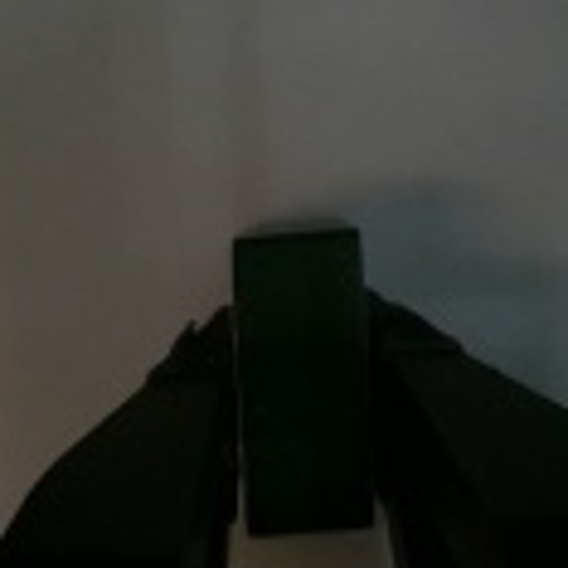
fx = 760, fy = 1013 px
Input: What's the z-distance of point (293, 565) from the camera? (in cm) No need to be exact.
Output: 17
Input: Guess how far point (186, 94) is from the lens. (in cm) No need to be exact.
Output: 16
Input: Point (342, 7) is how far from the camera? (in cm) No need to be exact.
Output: 16
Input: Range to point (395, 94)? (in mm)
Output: 158
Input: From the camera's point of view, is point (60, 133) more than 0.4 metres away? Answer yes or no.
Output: no
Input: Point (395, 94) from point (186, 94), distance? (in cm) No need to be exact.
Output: 4
